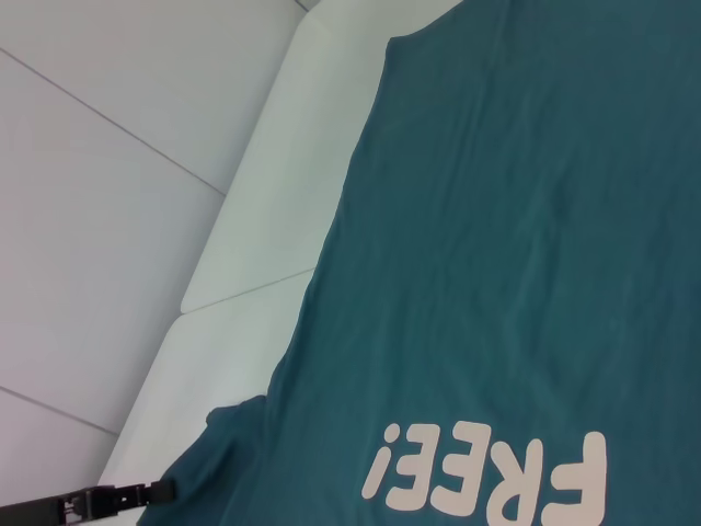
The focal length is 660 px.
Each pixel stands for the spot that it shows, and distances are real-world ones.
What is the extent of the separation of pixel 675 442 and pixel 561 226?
0.520ft

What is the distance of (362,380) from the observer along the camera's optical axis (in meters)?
0.50

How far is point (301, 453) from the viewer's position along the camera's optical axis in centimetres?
50.7

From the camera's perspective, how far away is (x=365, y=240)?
0.60 meters

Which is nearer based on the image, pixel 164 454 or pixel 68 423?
pixel 164 454

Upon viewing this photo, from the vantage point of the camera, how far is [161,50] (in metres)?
0.98

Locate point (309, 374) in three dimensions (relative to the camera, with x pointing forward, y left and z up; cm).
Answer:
(55.7, 4.0, -9.1)

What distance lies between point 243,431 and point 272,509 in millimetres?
106

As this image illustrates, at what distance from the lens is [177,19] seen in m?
0.99

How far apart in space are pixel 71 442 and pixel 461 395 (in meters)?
0.62

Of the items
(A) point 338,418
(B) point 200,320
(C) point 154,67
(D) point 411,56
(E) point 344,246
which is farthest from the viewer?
(C) point 154,67

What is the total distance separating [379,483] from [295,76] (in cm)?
74.7

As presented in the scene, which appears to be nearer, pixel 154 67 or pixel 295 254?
pixel 295 254

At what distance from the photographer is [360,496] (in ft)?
1.42

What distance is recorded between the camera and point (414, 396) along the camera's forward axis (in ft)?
1.45

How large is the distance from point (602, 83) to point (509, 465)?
0.863 ft

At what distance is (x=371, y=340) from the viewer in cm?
51.3

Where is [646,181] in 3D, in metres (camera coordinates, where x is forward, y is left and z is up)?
(0.381, -0.165, 0.048)

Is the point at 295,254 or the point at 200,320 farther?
the point at 200,320

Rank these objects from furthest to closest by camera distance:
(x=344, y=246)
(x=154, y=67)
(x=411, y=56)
1. (x=154, y=67)
2. (x=411, y=56)
3. (x=344, y=246)

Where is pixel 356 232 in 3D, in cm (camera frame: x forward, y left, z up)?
(61.9, 0.0, 3.1)

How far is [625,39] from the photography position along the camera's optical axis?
45.7 cm
